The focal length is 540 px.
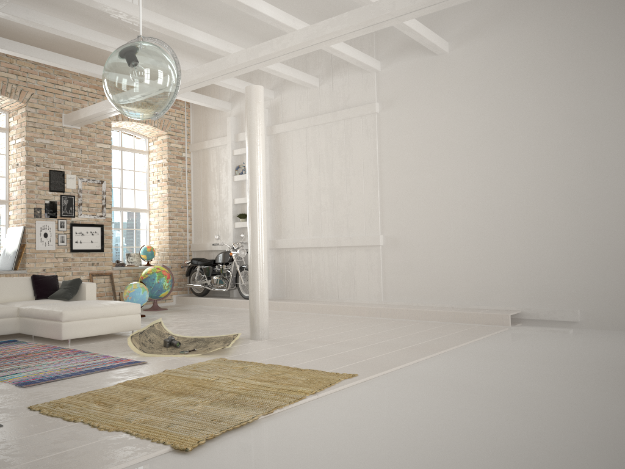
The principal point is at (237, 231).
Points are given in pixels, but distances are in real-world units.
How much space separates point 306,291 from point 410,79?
4.09 metres

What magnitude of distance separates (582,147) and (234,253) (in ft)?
19.6

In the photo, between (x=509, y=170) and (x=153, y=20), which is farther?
(x=509, y=170)

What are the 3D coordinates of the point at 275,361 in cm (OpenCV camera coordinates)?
(37, 124, 522)

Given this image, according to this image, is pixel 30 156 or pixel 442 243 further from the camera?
pixel 30 156

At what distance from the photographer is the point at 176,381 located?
14.5 feet

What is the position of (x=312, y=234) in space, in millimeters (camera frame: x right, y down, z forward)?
(1380, 46, 10054)

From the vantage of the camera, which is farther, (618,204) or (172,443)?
(618,204)

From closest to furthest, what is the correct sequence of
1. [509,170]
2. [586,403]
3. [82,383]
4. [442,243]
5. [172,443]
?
[172,443] < [586,403] < [82,383] < [509,170] < [442,243]

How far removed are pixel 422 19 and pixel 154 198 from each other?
6.45m

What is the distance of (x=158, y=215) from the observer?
39.2ft

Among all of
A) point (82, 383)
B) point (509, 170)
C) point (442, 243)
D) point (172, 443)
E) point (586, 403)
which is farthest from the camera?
point (442, 243)

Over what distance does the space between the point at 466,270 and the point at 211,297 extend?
5.04 meters

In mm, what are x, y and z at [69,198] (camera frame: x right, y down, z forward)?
(-3079, -616, 9995)

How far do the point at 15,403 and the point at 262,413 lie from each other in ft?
5.83

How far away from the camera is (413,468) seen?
260 cm

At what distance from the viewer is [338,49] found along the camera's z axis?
8231 millimetres

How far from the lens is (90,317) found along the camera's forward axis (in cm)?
660

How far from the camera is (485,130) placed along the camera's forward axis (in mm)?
8034

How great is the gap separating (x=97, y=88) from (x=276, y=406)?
851 centimetres

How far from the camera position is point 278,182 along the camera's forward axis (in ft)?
34.8

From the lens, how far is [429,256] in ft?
28.1

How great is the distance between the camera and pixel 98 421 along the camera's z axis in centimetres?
337
